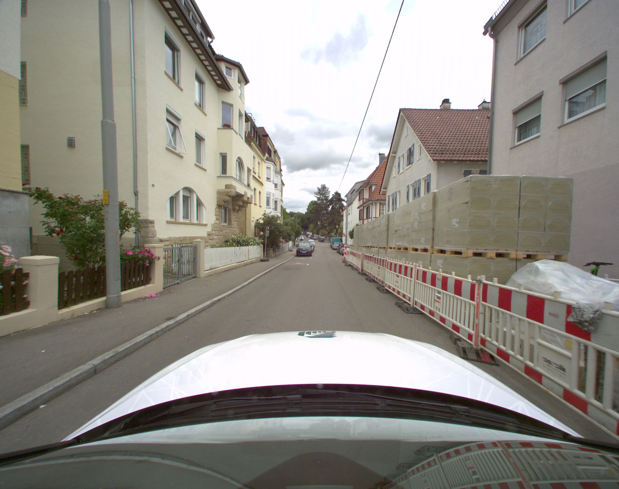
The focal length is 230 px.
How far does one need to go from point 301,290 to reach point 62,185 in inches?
400

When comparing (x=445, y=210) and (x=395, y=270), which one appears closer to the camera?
(x=445, y=210)

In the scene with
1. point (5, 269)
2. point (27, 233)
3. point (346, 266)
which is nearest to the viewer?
point (5, 269)

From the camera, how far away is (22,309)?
378cm

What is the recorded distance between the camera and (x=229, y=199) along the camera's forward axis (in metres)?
15.1

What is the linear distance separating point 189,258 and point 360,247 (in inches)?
361

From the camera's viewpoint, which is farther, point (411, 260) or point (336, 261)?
point (336, 261)

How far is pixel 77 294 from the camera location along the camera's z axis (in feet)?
15.9

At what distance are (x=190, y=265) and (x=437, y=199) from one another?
861 centimetres

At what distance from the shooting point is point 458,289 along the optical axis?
3.79 metres

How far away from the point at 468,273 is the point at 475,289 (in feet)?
2.05

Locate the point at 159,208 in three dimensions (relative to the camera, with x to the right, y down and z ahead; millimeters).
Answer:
(-6416, -1438, 9634)

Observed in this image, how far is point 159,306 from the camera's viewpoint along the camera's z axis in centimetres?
523

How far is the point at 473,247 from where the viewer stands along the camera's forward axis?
3918mm

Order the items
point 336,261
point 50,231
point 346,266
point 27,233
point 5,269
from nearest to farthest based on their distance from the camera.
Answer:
point 5,269 < point 27,233 < point 50,231 < point 346,266 < point 336,261

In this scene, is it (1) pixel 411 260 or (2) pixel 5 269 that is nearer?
(2) pixel 5 269

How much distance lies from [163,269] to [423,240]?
7.23 metres

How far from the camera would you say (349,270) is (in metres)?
13.4

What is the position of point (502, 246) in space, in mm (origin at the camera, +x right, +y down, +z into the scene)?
(3152, 61, 3878)

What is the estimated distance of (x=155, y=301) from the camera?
5599mm

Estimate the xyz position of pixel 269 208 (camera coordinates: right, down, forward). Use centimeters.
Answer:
(-552, -417, 2850)

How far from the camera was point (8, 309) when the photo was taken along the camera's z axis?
350 centimetres

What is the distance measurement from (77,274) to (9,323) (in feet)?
3.99
